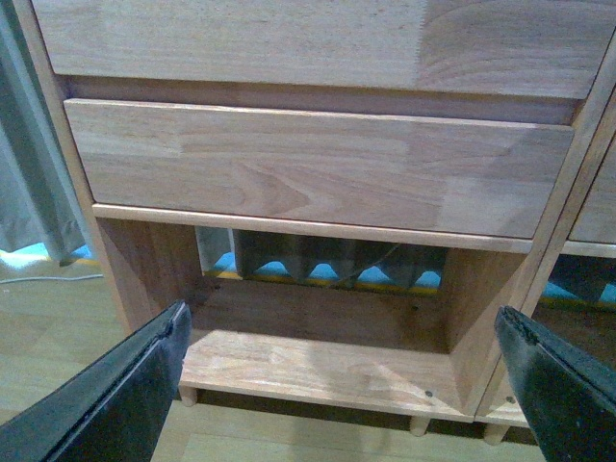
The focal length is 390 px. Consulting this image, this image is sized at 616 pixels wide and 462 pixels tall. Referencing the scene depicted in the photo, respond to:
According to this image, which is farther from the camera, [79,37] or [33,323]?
[33,323]

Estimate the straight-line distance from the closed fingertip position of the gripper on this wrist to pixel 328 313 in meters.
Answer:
0.737

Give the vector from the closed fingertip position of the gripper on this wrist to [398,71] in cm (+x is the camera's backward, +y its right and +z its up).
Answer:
(-25.8, 7.7, 17.6)

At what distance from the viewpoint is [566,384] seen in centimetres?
7.7

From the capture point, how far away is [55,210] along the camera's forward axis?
43.18 inches

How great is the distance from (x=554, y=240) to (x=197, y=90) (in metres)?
0.431

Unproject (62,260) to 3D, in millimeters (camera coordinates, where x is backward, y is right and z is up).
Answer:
(-1158, -746, -72)

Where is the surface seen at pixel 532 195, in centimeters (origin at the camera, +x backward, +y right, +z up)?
(-41.1, 24.3, 4.4)

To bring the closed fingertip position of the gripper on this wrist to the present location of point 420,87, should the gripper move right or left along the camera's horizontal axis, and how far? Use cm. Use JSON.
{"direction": "right", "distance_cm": 9.9}

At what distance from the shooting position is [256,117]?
15.82 inches

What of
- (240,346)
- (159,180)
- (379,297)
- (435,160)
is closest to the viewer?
(435,160)

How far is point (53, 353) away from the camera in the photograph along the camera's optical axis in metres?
0.864

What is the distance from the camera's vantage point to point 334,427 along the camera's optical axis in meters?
0.721

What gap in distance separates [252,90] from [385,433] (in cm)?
64.0

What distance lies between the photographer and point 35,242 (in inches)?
46.18

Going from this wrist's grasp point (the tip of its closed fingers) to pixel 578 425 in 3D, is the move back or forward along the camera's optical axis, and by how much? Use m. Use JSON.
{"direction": "back", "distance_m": 0.027}

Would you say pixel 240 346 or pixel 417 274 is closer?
pixel 240 346

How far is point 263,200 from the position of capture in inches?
17.93

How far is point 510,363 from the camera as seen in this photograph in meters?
0.095

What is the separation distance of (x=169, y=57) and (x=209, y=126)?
76 millimetres

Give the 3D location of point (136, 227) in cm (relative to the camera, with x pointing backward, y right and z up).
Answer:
(-60.6, -27.1, 1.4)

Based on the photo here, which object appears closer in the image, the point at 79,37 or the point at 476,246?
the point at 79,37

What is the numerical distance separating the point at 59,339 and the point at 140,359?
1.016 m

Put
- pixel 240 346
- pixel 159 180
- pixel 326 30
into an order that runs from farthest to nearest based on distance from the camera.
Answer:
pixel 240 346 → pixel 159 180 → pixel 326 30

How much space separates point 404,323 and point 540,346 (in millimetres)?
753

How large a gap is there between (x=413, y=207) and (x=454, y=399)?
400 mm

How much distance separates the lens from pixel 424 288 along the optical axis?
3.339ft
